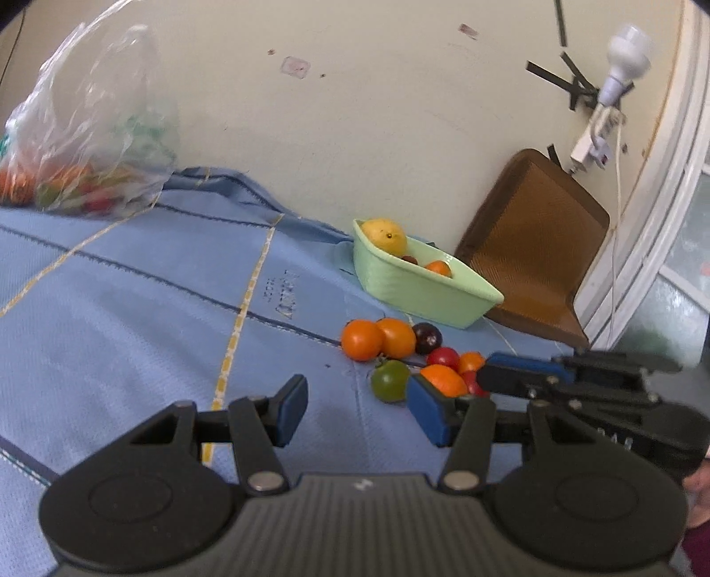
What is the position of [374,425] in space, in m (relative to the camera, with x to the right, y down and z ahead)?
(0.006, 0.070, 0.185)

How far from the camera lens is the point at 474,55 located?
1.202 ft

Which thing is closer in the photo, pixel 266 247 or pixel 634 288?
pixel 266 247

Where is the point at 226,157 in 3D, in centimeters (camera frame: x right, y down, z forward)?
(-18.4, -19.8, 38.6)

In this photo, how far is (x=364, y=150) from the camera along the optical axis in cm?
42.5

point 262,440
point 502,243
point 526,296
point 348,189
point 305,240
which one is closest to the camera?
point 262,440

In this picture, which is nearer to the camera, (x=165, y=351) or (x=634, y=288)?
(x=165, y=351)

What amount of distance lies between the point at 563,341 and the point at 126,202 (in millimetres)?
680

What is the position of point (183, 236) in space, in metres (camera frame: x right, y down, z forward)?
(-0.174, -0.066, 0.282)

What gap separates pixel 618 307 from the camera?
0.586m

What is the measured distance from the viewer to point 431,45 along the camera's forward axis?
35.1cm

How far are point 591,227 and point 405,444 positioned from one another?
0.640 meters

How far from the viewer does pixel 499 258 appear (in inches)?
21.52

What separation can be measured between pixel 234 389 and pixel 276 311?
9.0 centimetres

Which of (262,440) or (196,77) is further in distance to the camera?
(196,77)

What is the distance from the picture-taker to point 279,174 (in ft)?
1.372

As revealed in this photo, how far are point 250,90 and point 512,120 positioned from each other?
39.6cm

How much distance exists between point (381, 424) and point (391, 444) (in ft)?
0.050

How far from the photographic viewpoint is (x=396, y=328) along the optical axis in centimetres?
24.9

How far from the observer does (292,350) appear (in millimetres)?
213

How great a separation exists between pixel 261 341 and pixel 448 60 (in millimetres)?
447

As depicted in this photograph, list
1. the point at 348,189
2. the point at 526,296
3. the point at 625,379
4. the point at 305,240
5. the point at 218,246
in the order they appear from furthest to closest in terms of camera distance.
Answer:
the point at 526,296, the point at 348,189, the point at 305,240, the point at 218,246, the point at 625,379

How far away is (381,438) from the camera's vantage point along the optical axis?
0.177 m
